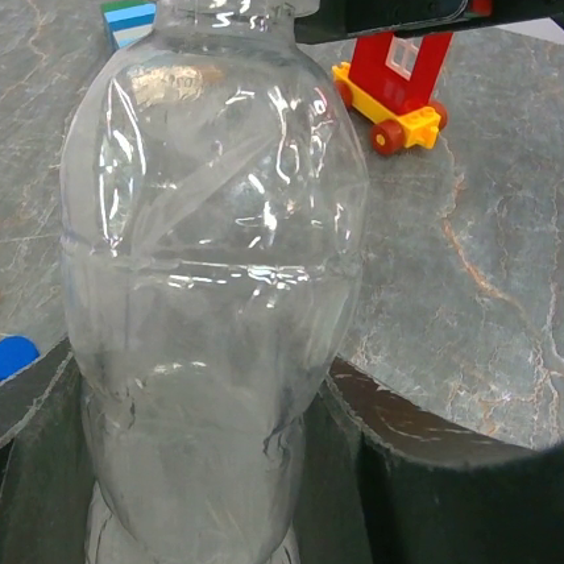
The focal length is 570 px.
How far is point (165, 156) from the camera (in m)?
0.085
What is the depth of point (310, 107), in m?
0.088
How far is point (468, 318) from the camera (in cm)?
36.9
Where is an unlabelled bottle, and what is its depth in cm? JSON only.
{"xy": [215, 268], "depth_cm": 8.4}
